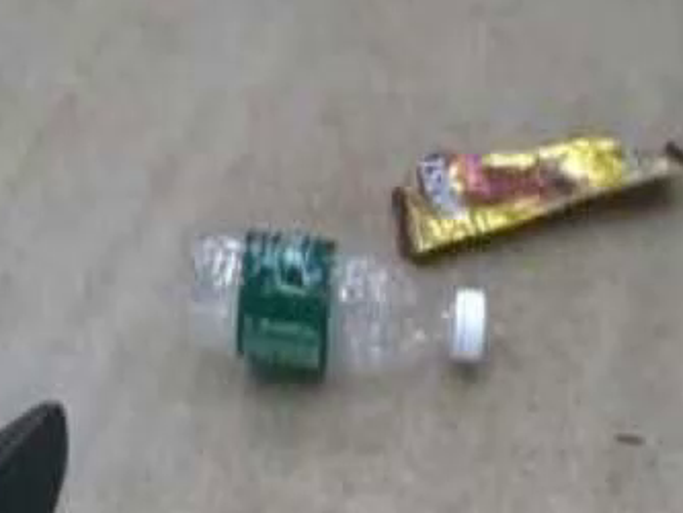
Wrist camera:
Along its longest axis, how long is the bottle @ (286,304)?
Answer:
17.2 cm.
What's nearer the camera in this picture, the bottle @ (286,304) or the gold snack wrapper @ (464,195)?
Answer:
The bottle.
